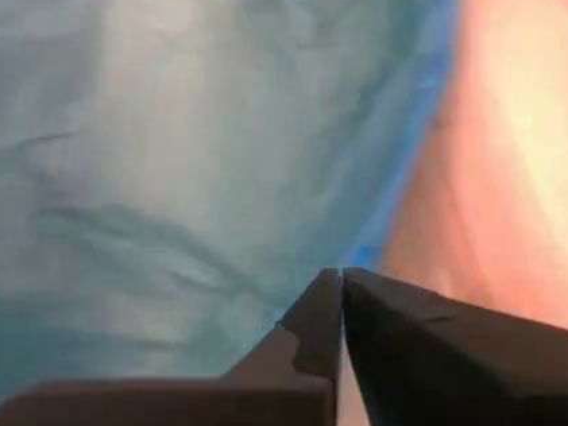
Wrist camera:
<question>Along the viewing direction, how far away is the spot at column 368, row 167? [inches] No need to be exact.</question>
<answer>It's about 9 inches away.</answer>
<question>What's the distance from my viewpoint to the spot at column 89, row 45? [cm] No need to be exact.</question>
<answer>28 centimeters or so.</answer>
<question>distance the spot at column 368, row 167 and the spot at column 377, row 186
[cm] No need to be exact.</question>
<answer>Around 1 centimeter, point to point.</answer>
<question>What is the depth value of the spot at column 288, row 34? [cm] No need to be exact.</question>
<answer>The depth is 25 centimeters.</answer>
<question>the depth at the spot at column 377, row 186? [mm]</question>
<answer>Approximately 213 millimeters.</answer>
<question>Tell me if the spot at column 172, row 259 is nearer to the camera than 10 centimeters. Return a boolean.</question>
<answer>False</answer>
